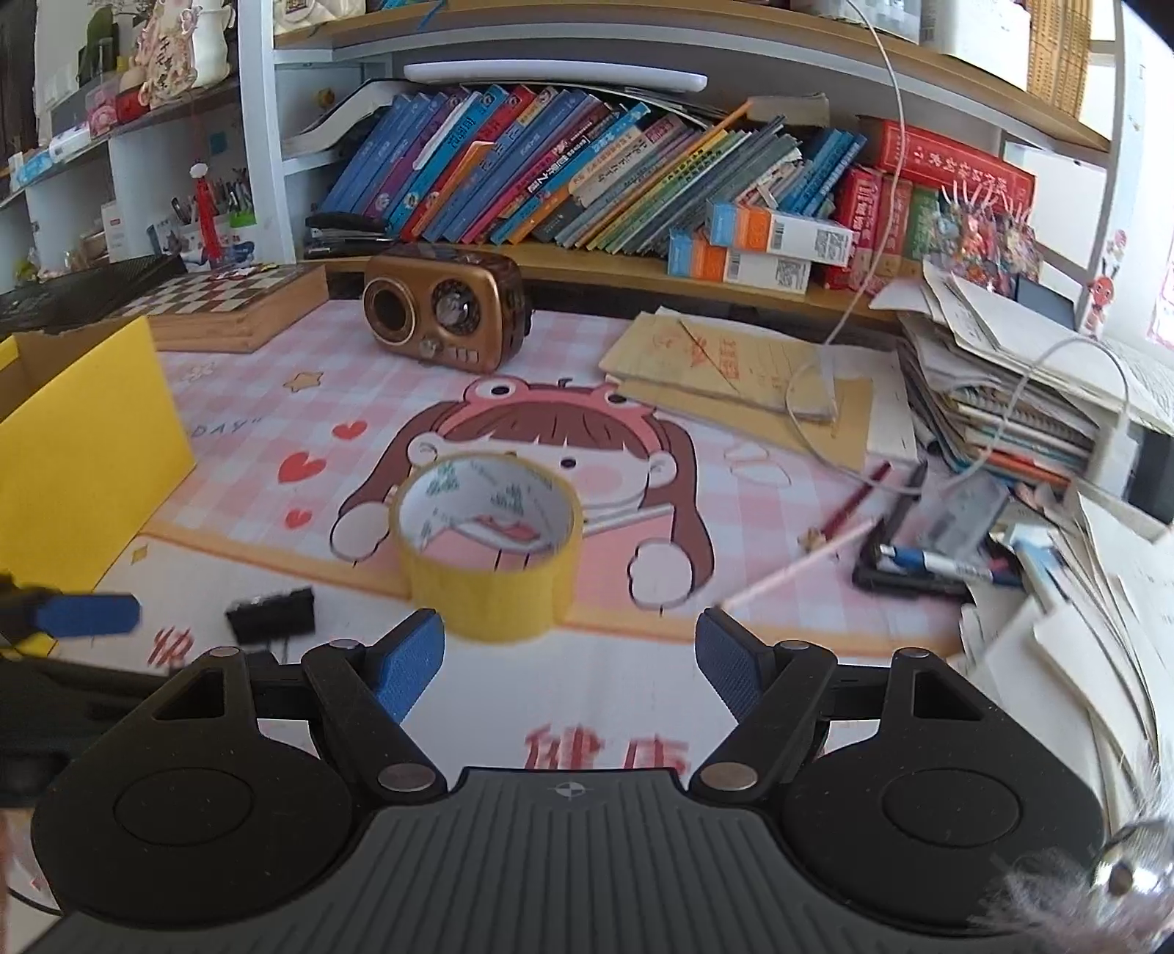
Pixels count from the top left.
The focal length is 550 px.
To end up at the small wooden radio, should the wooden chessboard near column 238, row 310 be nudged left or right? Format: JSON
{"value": "right"}
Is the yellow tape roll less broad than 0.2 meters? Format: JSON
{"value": true}
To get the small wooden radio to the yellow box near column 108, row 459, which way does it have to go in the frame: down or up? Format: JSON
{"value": "down"}
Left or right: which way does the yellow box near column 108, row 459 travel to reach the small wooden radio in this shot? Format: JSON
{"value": "right"}
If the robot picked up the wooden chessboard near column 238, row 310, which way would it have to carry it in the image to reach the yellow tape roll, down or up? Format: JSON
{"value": "down"}
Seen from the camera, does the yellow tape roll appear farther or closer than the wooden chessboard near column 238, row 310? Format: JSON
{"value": "closer"}
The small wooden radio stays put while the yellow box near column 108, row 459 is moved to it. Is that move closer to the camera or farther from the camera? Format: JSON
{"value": "farther"}
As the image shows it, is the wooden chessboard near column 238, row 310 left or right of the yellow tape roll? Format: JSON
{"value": "left"}
